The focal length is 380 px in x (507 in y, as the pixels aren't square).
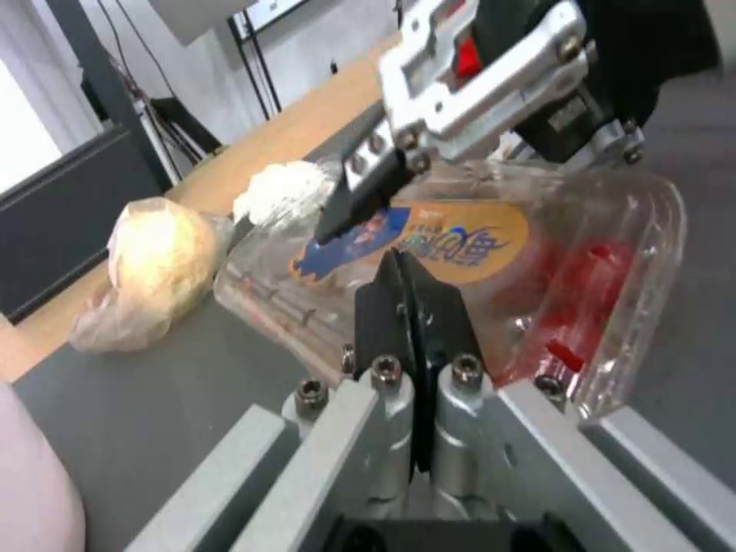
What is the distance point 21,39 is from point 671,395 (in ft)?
2.84

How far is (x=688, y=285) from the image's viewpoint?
140 millimetres

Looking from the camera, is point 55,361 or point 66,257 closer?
point 55,361

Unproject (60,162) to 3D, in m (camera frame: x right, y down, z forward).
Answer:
(-0.366, -0.105, 0.440)

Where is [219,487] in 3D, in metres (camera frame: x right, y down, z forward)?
(-0.026, 0.027, 0.065)

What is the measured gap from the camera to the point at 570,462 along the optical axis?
0.209 feet

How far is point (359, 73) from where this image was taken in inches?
23.71

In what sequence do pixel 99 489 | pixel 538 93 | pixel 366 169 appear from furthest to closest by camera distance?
pixel 99 489 → pixel 366 169 → pixel 538 93

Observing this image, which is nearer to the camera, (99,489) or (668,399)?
(668,399)

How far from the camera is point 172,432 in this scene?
197 millimetres

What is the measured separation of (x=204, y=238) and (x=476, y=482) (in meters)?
0.25

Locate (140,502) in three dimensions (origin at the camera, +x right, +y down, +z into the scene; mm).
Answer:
(-106, 79, 173)

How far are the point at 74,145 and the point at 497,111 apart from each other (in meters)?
0.70

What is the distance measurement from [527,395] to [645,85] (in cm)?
10.8

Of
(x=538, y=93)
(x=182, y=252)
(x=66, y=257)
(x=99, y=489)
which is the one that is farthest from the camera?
(x=66, y=257)

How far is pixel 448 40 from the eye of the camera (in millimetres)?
126

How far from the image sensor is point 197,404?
20.4 centimetres

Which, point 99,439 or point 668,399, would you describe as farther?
point 99,439

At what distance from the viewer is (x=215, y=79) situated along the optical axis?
9.457 ft

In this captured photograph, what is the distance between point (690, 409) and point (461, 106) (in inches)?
3.92

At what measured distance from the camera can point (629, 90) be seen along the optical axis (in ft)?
0.43

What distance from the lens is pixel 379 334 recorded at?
0.10 metres
